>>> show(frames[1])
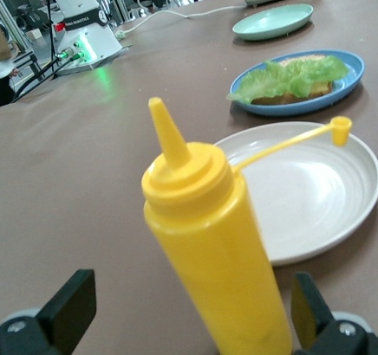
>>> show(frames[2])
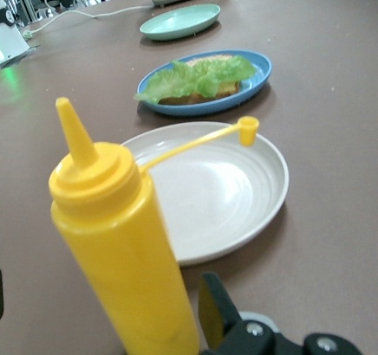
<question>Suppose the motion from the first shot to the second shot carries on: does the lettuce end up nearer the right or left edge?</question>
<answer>left</answer>
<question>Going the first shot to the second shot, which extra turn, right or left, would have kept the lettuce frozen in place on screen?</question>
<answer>left</answer>
